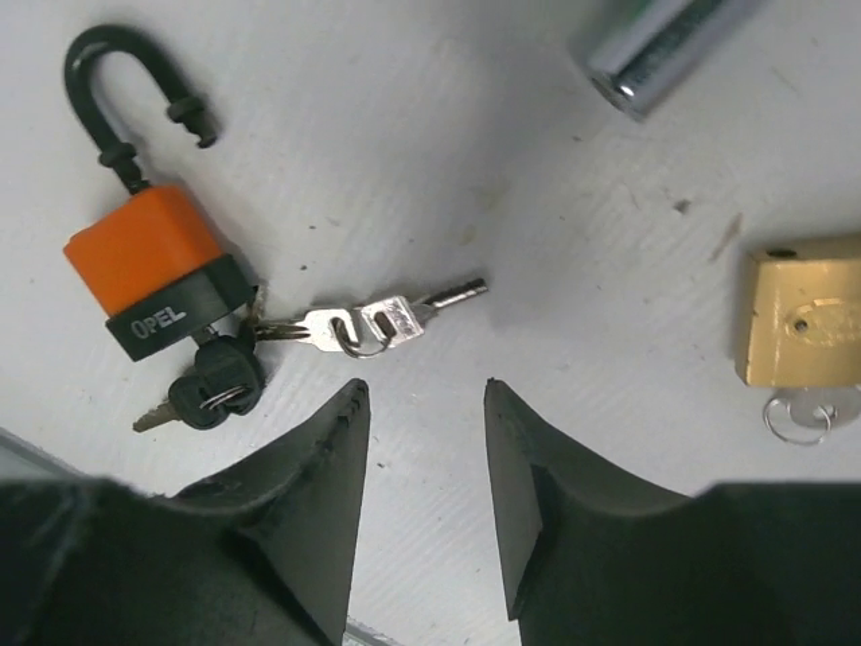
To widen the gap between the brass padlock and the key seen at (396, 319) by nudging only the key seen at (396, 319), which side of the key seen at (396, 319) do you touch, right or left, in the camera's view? right
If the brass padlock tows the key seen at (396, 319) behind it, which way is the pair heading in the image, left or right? right
